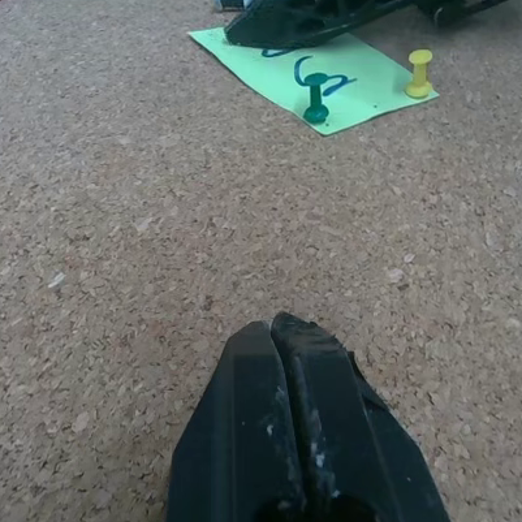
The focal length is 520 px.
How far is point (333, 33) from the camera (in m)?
0.18
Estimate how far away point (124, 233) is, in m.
0.13
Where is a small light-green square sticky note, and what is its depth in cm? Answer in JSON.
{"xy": [363, 89], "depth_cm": 17.0}
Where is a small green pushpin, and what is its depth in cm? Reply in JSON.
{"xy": [316, 111], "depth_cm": 15.6}
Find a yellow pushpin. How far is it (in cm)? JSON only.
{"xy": [418, 89], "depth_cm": 16.7}
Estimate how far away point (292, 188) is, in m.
0.14
